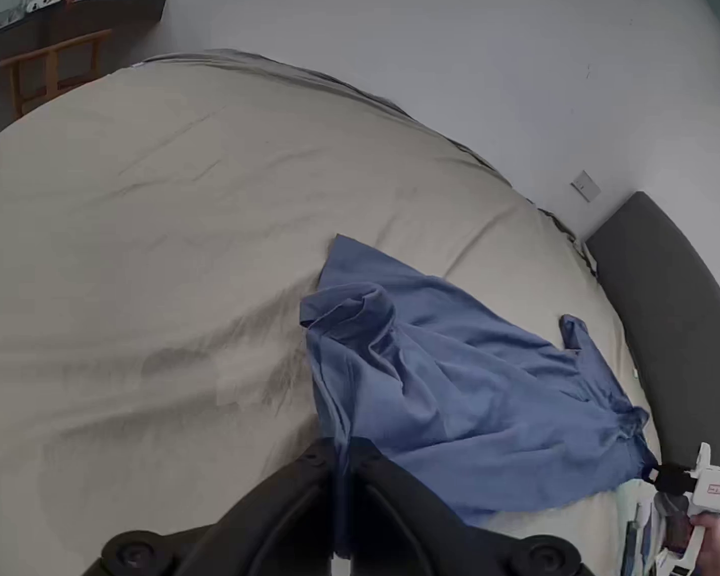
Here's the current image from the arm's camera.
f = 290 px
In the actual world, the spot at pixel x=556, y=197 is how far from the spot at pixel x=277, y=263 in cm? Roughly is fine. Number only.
140
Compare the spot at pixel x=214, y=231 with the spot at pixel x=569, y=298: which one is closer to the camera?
spot at pixel x=214, y=231
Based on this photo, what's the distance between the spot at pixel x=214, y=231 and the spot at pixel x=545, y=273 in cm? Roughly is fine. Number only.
72
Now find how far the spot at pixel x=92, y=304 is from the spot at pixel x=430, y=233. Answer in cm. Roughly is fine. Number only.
44
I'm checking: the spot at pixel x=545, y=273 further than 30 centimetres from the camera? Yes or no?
Yes
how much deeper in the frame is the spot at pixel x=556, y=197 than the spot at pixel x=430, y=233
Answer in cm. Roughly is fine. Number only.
70
